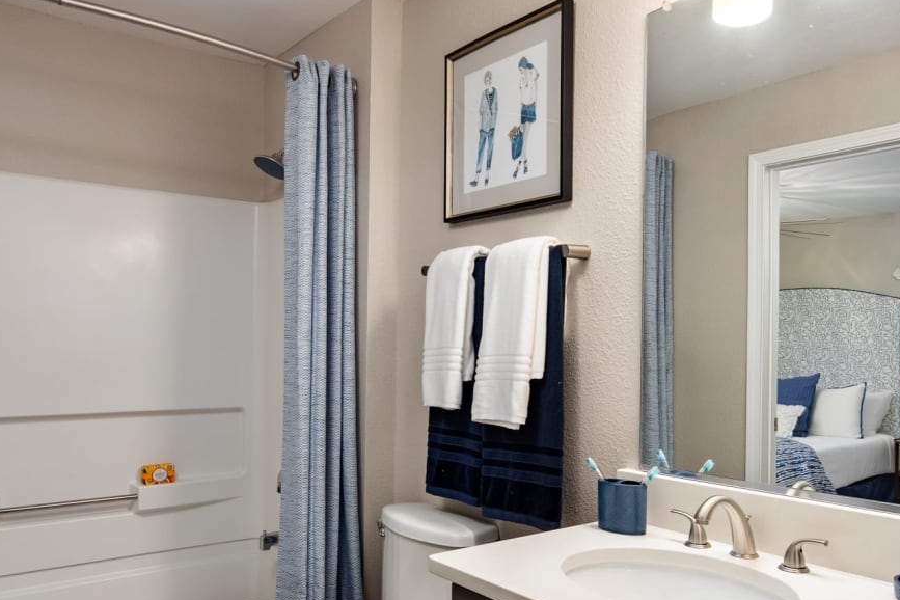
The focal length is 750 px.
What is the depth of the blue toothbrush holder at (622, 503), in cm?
160.4
